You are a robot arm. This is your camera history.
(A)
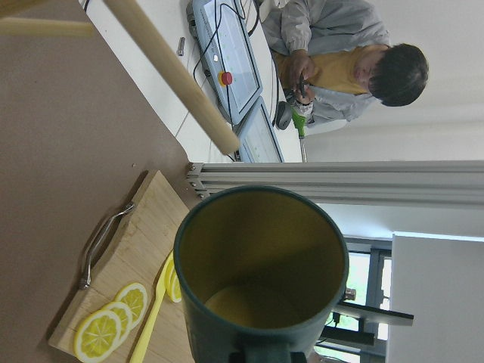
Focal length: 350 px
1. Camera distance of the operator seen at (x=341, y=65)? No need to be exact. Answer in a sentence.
I'd estimate 143 cm.
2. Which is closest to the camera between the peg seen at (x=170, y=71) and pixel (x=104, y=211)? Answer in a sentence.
The peg seen at (x=170, y=71) is in front.
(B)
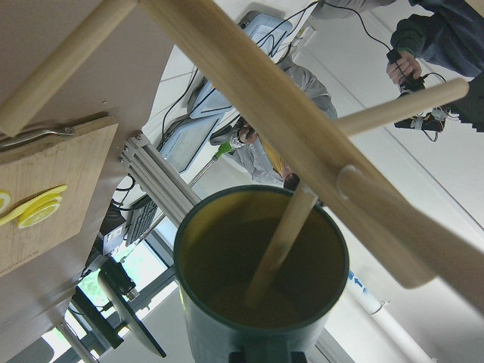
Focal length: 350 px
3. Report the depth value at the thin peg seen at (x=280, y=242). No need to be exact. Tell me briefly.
Roughly 16 cm.
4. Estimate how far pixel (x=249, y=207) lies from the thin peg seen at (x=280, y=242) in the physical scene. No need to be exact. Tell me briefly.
Around 3 cm, point to point.
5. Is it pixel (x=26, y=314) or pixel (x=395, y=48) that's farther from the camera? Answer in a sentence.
Pixel (x=395, y=48), it's more distant.
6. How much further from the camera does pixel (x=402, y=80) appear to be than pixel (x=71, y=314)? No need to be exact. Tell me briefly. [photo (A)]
About 85 cm further away.
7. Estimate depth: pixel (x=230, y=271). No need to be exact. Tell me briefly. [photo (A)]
21 cm or so.
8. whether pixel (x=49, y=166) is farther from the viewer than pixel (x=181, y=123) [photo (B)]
nope
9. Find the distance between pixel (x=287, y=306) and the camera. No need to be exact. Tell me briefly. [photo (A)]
Depth: 21 cm.
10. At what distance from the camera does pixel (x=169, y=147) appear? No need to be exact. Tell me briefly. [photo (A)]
Depth: 53 cm.
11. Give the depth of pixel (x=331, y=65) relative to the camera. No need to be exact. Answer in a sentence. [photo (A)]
It's about 146 cm away.
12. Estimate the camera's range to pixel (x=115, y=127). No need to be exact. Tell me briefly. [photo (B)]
Roughly 46 cm from the viewpoint.
